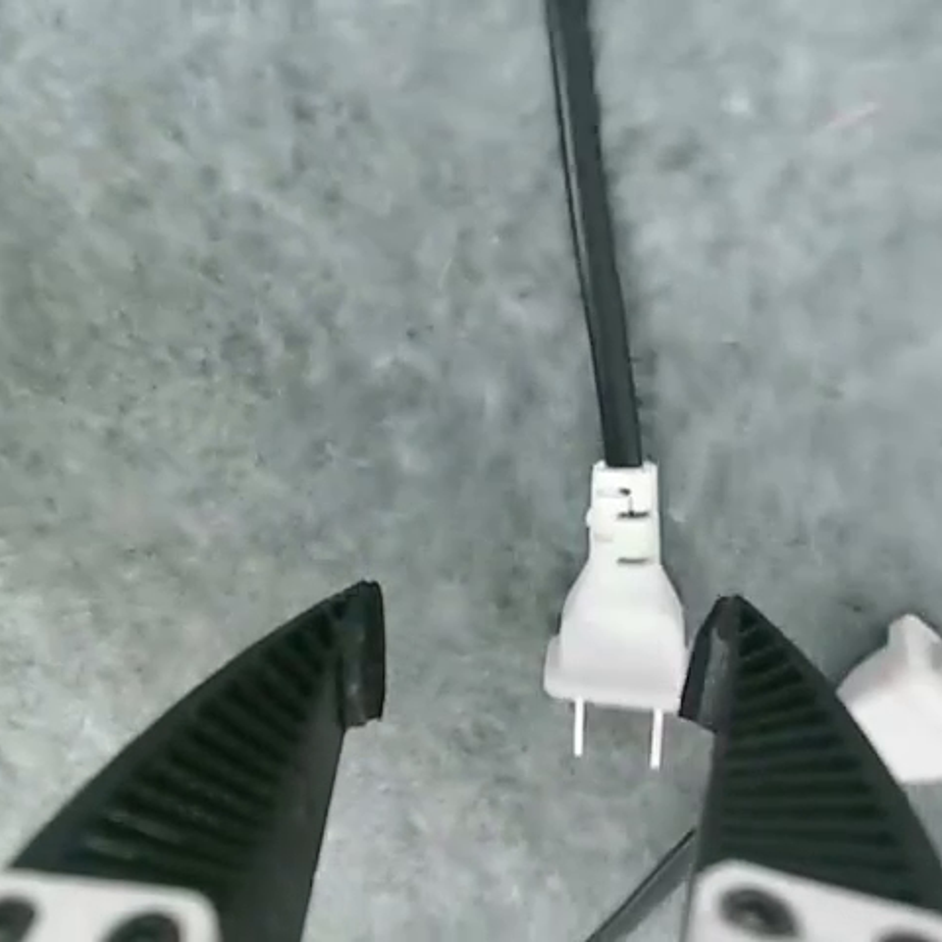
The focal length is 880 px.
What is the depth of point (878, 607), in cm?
13.6
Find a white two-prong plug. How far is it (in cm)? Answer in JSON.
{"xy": [619, 628], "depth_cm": 13.8}
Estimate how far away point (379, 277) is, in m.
0.139
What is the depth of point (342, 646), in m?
0.113
